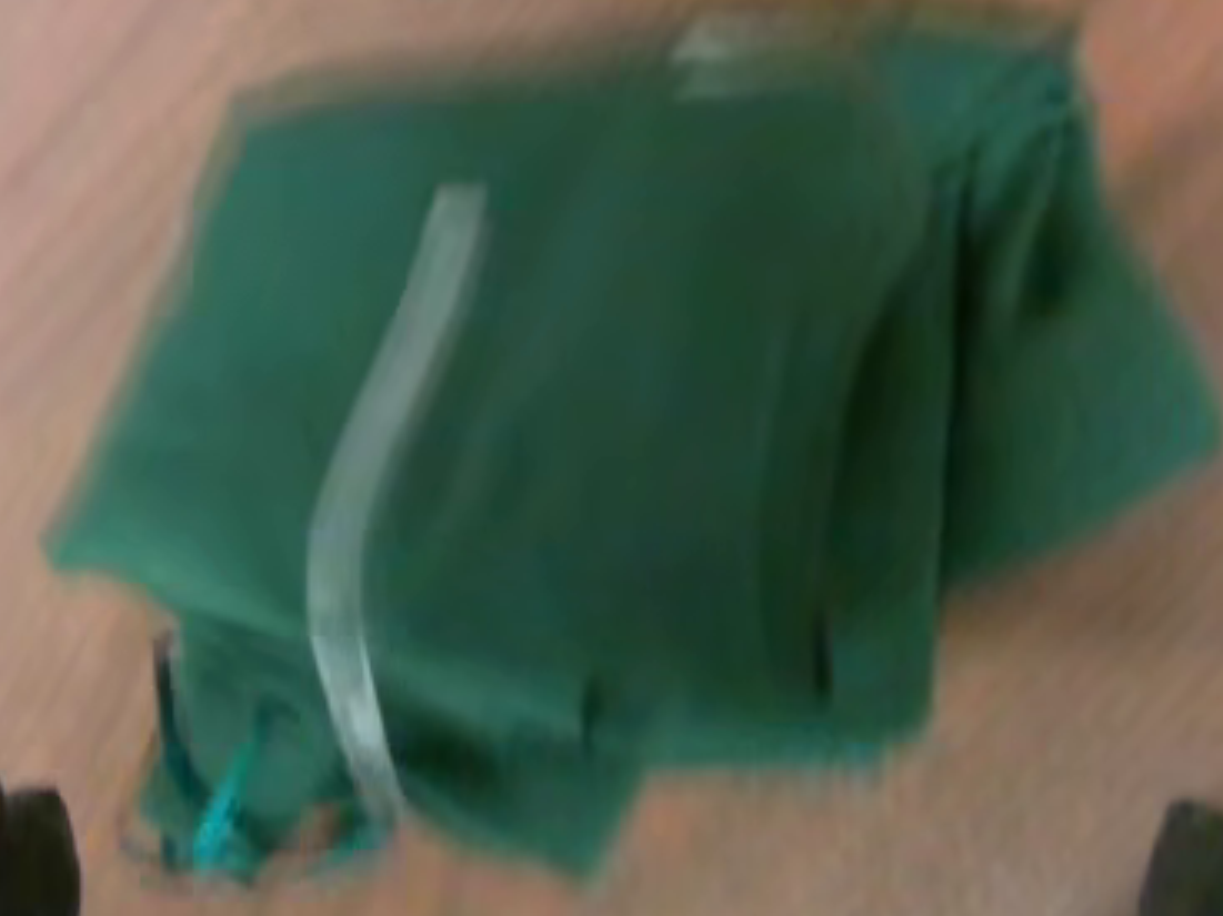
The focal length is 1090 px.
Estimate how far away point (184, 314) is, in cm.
20.9
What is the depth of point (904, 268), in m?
0.164
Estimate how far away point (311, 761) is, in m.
0.186
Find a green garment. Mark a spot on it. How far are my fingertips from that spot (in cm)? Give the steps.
Where the fingertips would meet: at (607, 881), depth ≈ 9.5 cm
Green garment: at (814, 384), depth ≈ 14.7 cm
Forward = object depth − fingertip depth = 14.7 − 9.5 = 5.2 cm
Right of the fingertips ≈ 2.8 cm
Down from the fingertips ≈ -4.8 cm
Straight-line distance = √(forward² + right² + down²) = √(5.2² + 2.8² + (-4.8)²) = 7.6 cm
